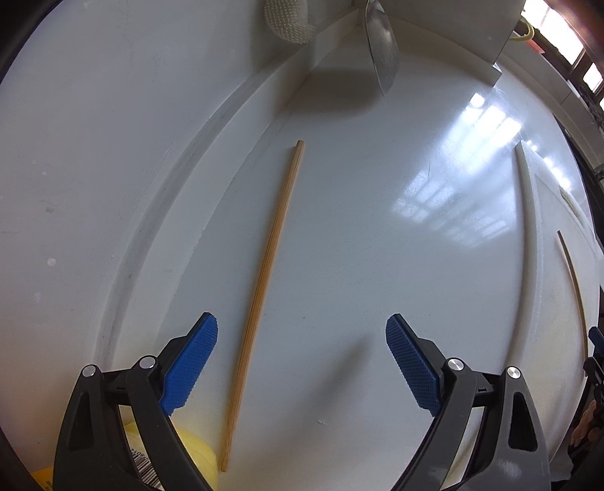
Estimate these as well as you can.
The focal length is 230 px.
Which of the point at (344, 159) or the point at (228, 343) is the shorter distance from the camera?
the point at (228, 343)
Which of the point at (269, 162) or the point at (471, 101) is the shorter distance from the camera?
the point at (269, 162)
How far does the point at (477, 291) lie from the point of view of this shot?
~0.119 meters
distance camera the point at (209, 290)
~0.118 meters
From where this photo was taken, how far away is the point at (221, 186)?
~0.127 meters
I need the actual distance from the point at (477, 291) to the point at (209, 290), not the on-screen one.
~0.165 meters
